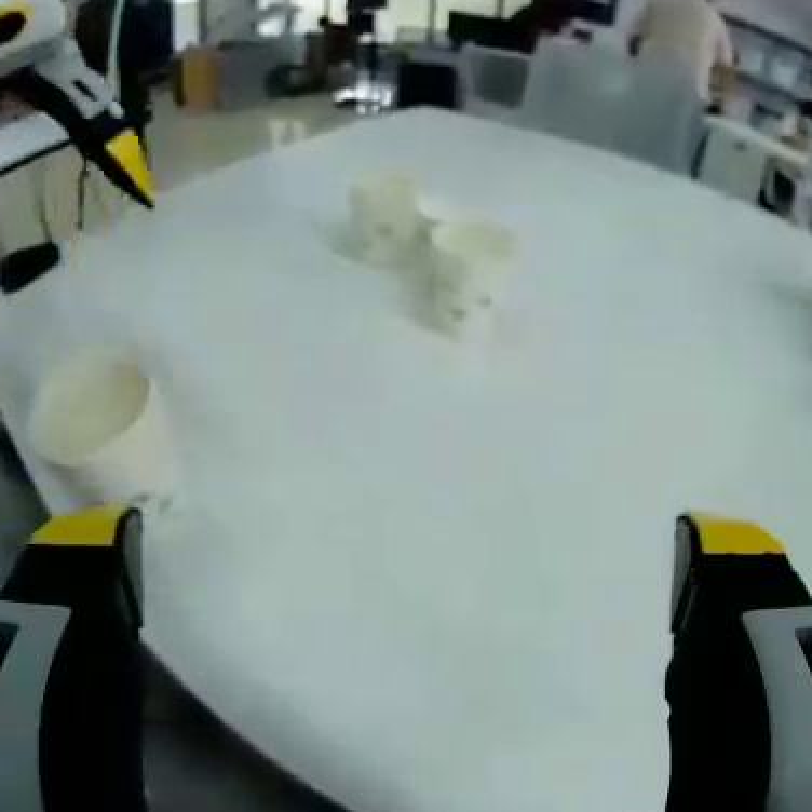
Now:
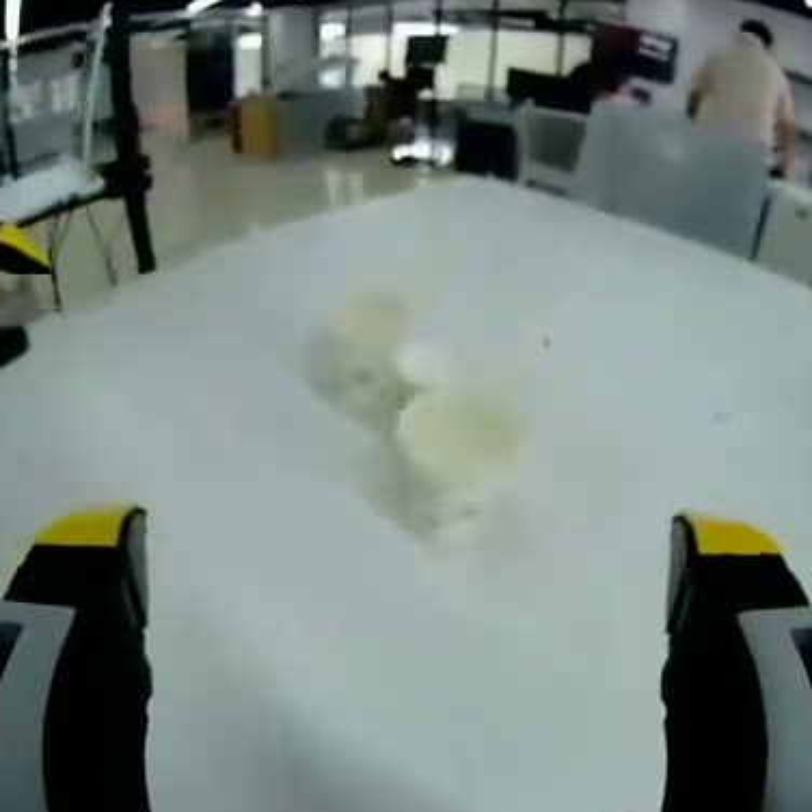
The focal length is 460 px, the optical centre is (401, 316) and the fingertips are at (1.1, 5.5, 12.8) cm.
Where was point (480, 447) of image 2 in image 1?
[492, 252]
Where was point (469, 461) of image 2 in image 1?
[484, 258]
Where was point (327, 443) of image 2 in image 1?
[355, 287]
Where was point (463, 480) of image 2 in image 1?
[480, 271]
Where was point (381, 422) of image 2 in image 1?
[400, 265]
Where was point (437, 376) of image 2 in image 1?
[451, 216]
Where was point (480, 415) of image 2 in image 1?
[490, 232]
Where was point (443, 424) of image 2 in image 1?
[464, 235]
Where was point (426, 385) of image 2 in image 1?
[445, 220]
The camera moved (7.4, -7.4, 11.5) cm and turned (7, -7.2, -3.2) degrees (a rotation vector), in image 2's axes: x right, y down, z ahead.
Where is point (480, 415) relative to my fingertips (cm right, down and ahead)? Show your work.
In image 1: (490, 232)
Lens distortion: small
Corrected for the turn = (490, 232) rotated by (-7, 7.2, 3.2) degrees = (553, 294)
Shift in y = 294 − 415 = -121 px
Pixels from centre = 294 − 316 = -22 px
Depth = (focal length × move down − pixels from centre × move ahead) ÷ shift = (460 × (-7.4) − (-22) × 11.5) ÷ (-121) = (-3404 − (-253)) ÷ (-121) = -3151 ÷ (-121) = 26.0 cm
Right of the camera ≈ 4.6 cm
Down from the camera ≈ 5.8 cm
Offset = (right, down, depth) − fingertips = (4.6, 5.8, 26.0) − (1.1, 5.5, 12.8) = (3.5, 0.3, 13.2) cm
Between the fingers? no
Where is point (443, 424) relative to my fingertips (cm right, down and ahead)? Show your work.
In image 1: (464, 235)
Lens distortion: small
Corrected for the turn = (464, 235) rotated by (-7, 7.2, 3.2) degrees = (526, 296)
Shift in y = 296 − 424 = -128 px
Pixels from centre = 296 − 316 = -20 px
Depth = (focal length × move down − pixels from centre × move ahead) ÷ shift = (460 × (-7.4) − (-20) × 11.5) ÷ (-128) = (-3404 − (-230)) ÷ (-128) = -3174 ÷ (-128) = 24.8 cm
Right of the camera ≈ 2.3 cm
Down from the camera ≈ 6.0 cm
Offset = (right, down, depth) − fingertips = (2.3, 6.0, 24.8) − (1.1, 5.5, 12.8) = (1.2, 0.5, 12.0) cm
Between the fingers? no
